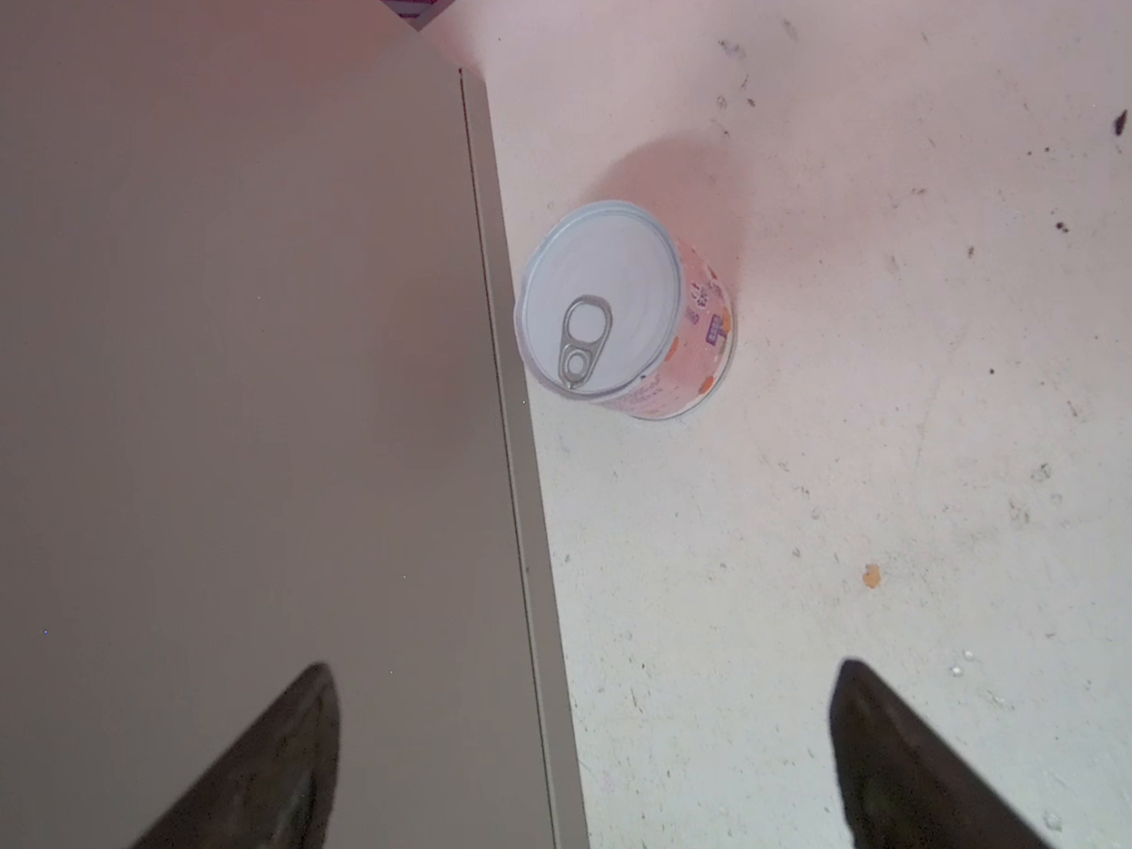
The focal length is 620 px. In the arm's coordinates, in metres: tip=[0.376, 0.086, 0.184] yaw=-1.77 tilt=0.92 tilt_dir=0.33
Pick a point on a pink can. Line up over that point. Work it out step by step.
Pink can: pixel (620, 311)
Where the gripper would land: (819, 600)
Offset right in the image ≈ -0.047 m
Offset up in the image ≈ 0.099 m
Image right, in the arm's axes = (cos(yaw), sin(yaw)) = (cos(-1.77), sin(-1.77)) = (-0.198, -0.980)
Image up, in the arm's axes = (-sin(yaw), cos(yaw)) = (0.980, -0.198)
Move = offset right × image right + offset up × image up = -0.047 × (-0.198, -0.980) + 0.099 × (0.980, -0.198) = (0.106, 0.026) m
Goal = tip + move = (0.376, 0.086) + (0.106, 0.026) = (0.482, 0.112) m
Distance to move = √(0.106² + 0.026²) = 0.109 m
Lined up before moving (within 0.02 m)? 0.109 ≥ 0.02, so no
